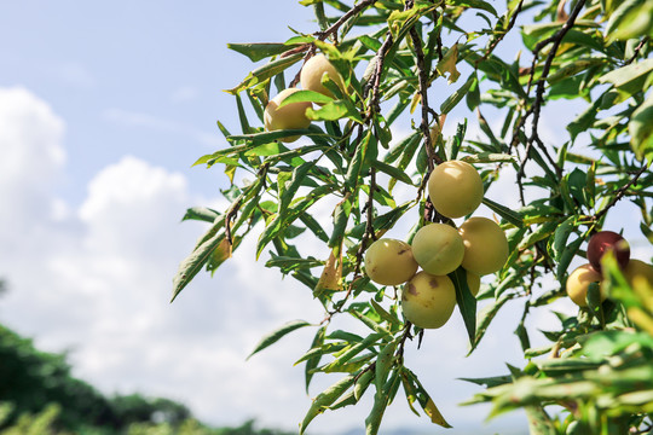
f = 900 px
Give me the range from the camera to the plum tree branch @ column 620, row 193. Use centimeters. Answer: 86 cm
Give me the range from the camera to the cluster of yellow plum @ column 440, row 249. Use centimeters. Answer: 67 cm
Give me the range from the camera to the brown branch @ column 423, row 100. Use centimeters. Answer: 74 cm
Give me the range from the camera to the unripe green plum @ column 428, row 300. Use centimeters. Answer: 69 cm
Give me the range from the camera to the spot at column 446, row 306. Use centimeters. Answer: 70 cm
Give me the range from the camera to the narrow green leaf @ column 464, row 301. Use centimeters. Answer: 71 cm
